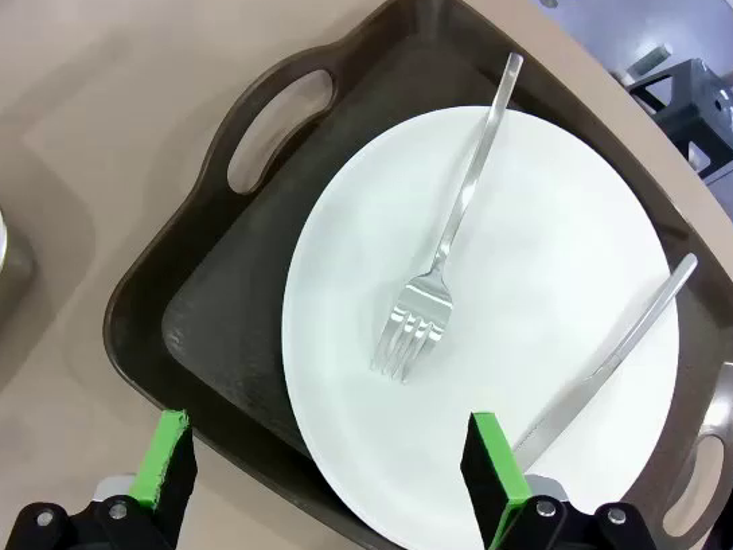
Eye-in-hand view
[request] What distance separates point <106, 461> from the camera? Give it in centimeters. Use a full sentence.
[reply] Relative to the camera, point <106, 461> sits at a depth of 21.0 centimeters.
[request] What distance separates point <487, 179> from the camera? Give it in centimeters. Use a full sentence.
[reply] From where the picture was taken, point <487, 179> is about 26.9 centimeters away.
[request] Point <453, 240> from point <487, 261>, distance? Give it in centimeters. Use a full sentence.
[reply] In the real scene, point <453, 240> and point <487, 261> are separated by 2.5 centimeters, point to point.
